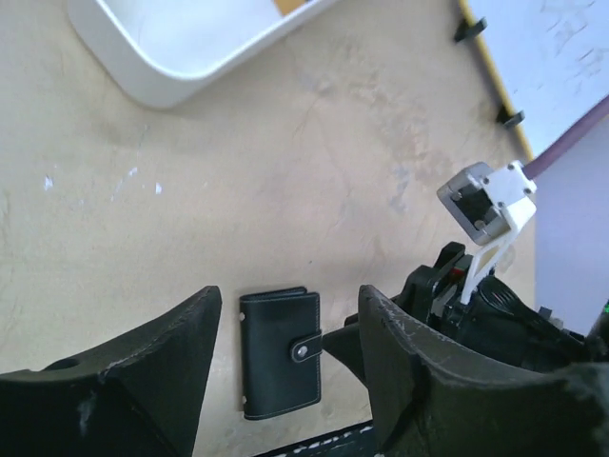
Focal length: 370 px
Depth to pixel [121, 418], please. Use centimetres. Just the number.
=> 6.6
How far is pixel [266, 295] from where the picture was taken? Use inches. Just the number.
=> 13.0
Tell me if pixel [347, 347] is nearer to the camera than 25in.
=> Yep
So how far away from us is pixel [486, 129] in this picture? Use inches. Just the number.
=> 22.0
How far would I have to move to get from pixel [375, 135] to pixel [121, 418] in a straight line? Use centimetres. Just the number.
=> 40.1
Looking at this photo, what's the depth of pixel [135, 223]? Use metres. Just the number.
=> 0.279
